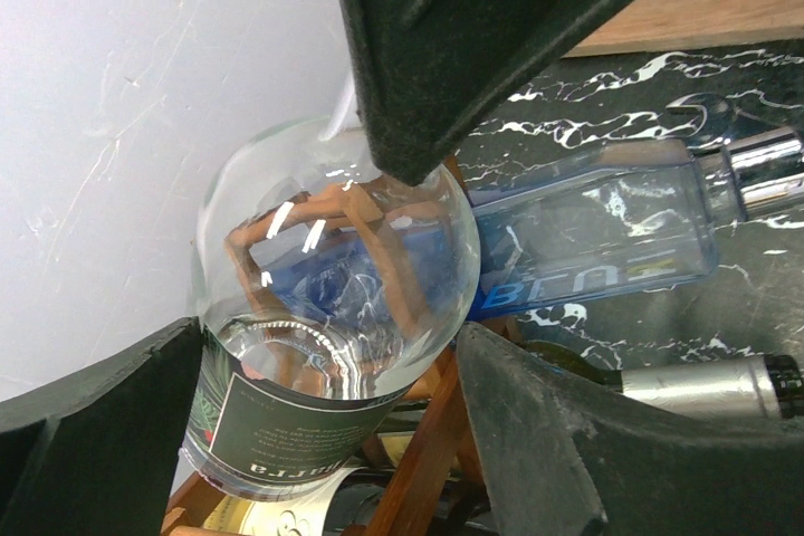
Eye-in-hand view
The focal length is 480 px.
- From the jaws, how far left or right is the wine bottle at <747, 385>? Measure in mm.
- 187 millimetres to the right
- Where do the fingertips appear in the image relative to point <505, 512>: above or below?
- above
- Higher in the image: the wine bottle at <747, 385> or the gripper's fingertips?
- the gripper's fingertips
